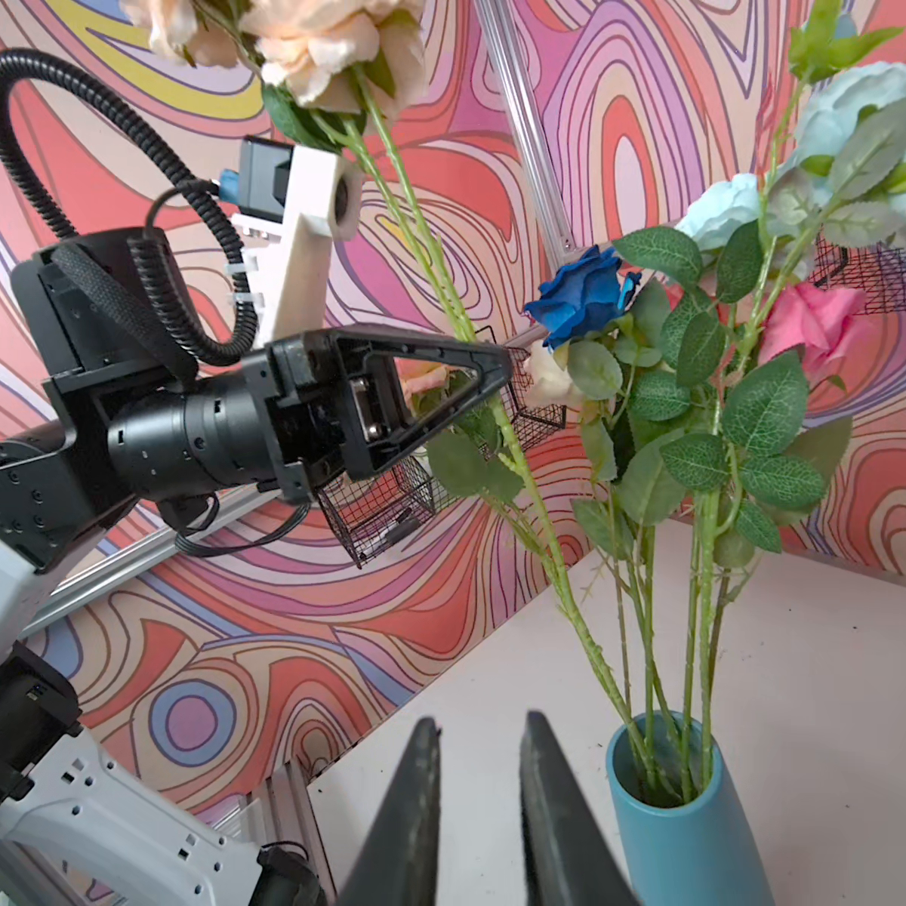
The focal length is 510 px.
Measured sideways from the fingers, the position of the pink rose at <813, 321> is 7 in to the right.
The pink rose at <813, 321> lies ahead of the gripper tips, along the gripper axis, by 8 in.
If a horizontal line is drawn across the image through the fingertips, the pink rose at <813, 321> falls above it.
